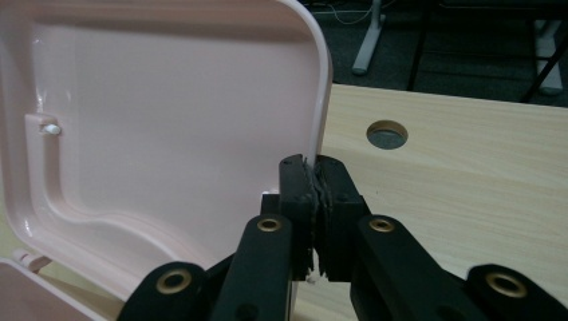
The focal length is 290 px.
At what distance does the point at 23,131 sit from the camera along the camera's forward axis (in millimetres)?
210

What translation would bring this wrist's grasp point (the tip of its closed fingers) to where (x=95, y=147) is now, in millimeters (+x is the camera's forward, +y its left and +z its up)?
(99, 146, 16)

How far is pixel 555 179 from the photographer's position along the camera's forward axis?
0.291m

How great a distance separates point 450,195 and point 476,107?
139 millimetres

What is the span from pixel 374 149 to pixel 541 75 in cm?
109.3

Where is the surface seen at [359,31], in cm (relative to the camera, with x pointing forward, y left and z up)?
(157.4, -41.3, 69.9)

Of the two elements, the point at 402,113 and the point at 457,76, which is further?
the point at 457,76

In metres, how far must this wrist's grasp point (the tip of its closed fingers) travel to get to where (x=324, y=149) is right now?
0.258

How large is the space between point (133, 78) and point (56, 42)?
0.234 feet

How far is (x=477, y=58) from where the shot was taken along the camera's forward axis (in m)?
1.303

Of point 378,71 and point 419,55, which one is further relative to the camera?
point 378,71

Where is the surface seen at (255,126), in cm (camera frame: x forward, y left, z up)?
(16.6, 1.6, 1.9)

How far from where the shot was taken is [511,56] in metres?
1.228

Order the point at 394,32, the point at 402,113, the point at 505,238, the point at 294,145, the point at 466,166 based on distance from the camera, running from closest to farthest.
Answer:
the point at 294,145, the point at 505,238, the point at 466,166, the point at 402,113, the point at 394,32

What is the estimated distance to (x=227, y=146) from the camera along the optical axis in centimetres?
17.4

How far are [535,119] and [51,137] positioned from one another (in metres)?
0.484

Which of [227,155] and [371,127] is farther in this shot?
[371,127]

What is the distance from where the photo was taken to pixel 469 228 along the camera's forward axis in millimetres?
278

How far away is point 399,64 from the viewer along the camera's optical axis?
1.365 m

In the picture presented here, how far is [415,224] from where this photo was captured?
0.289 meters

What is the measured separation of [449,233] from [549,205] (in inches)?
3.94

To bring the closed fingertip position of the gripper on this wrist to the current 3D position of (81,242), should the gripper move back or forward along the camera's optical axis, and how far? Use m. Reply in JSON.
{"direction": "forward", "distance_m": 0.102}

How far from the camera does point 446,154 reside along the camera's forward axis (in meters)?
0.331

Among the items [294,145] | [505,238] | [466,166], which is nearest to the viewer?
[294,145]

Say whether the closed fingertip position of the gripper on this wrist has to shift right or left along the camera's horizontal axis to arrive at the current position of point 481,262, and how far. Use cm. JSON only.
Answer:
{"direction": "right", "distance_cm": 16.8}

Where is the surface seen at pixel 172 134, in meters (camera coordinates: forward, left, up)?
(0.188, 0.072, 0.017)

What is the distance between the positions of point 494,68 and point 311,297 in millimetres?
1424
